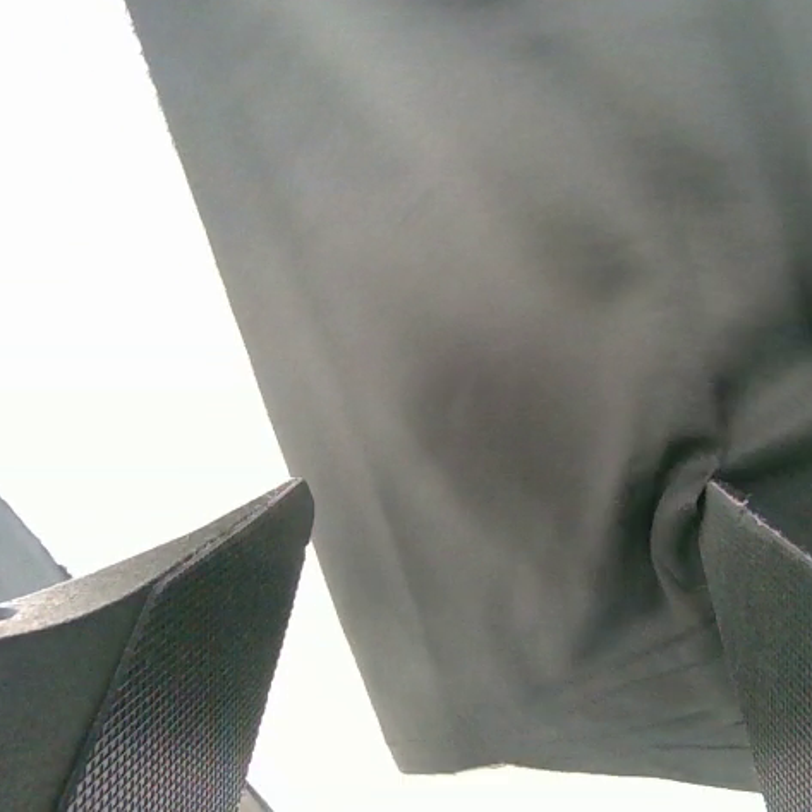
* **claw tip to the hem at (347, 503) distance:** 0.059 m.
